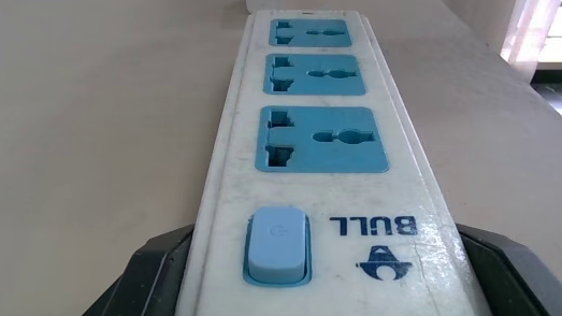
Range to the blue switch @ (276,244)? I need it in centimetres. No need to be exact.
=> about 8 centimetres
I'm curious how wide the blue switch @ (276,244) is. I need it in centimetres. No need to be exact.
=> about 1 centimetre
